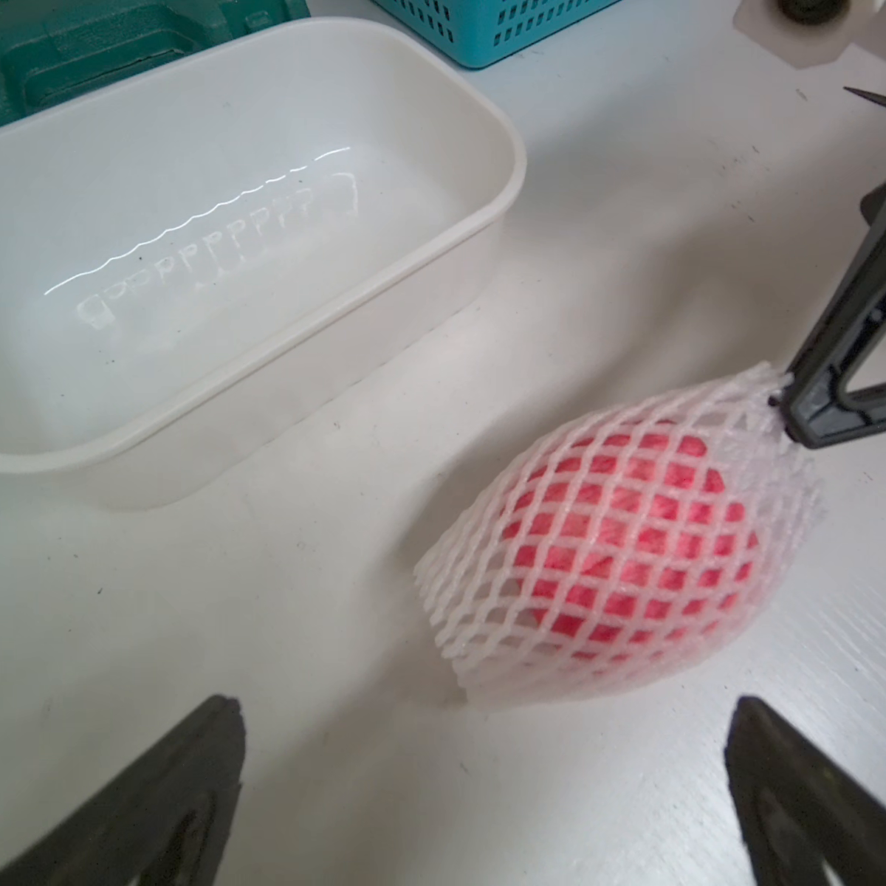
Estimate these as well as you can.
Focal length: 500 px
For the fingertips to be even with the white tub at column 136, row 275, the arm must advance 20.0 centimeters.
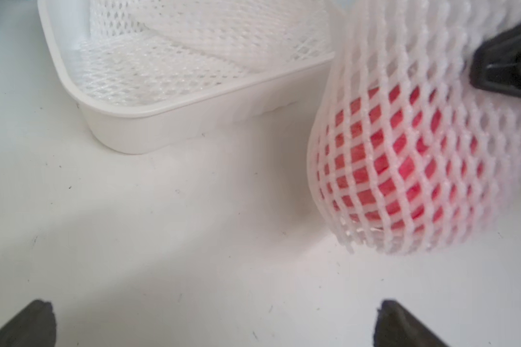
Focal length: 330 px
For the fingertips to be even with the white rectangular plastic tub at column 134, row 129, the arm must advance 14.1 centimeters.
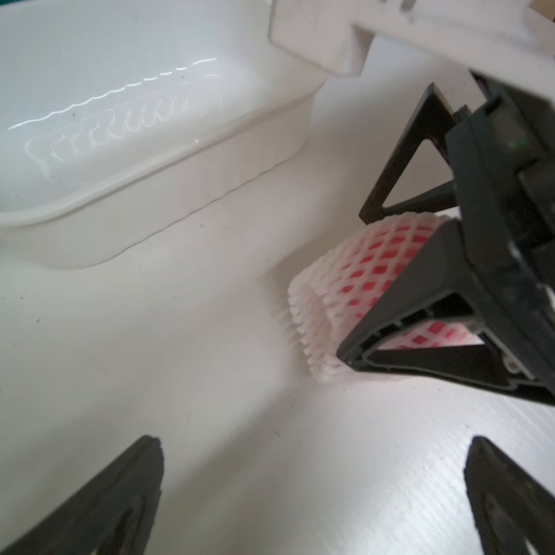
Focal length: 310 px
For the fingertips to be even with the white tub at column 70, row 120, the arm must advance 20.4 centimeters.
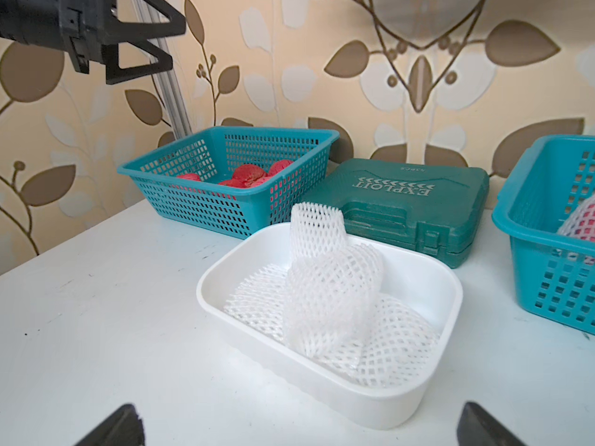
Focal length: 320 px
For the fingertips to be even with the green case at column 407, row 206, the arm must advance 34.4 centimeters.
